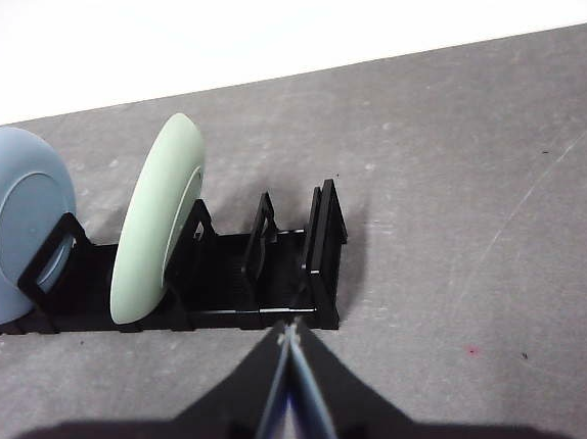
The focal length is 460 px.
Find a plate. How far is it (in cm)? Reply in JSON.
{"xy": [167, 189], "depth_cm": 34.5}
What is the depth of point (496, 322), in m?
0.38
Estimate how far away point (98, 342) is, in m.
0.47
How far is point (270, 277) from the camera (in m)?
0.46
